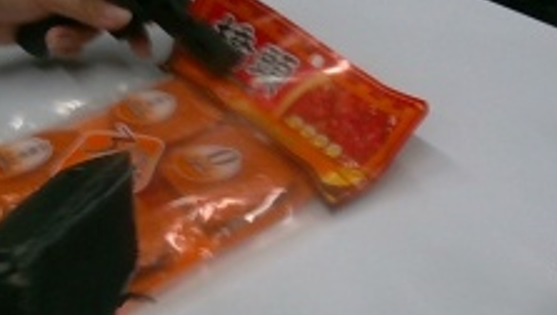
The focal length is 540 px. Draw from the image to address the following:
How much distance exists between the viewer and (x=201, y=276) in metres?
0.269

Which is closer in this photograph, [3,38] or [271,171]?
[271,171]

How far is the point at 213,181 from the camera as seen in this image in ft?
0.987

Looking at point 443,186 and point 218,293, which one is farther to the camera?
point 443,186

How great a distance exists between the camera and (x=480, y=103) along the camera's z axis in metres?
0.386

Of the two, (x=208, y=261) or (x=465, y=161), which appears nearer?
(x=208, y=261)

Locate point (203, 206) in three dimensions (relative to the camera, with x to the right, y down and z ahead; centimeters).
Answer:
(-3.9, 2.5, 28.4)

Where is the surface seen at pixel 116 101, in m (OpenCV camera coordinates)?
(-0.111, -0.039, 0.376)

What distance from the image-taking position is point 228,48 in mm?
367

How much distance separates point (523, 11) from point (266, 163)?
1685 mm

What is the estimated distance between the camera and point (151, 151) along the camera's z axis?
0.319 meters

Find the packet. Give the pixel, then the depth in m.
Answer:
(318,91), 0.344 m

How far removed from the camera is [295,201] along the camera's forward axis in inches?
12.02

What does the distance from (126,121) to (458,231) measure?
0.208 metres

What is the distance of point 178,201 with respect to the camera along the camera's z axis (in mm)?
289

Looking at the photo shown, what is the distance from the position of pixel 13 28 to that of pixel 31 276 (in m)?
0.361

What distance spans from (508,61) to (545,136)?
0.321 ft

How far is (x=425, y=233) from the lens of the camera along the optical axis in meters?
0.290
